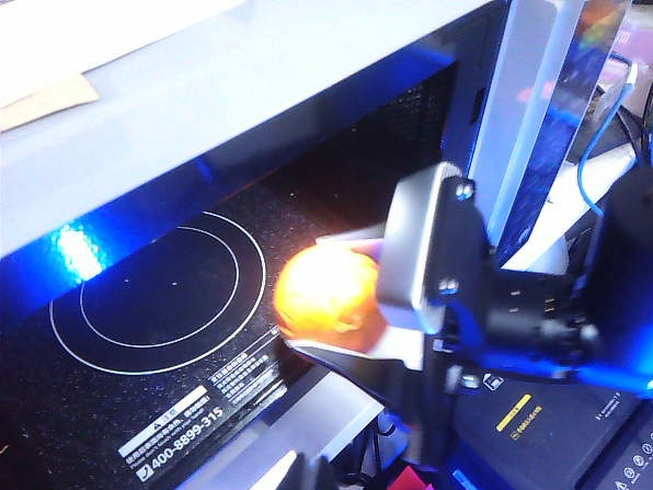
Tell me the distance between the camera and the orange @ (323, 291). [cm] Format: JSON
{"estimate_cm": 28.1}
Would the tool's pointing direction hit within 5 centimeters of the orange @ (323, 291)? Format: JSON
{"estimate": false}
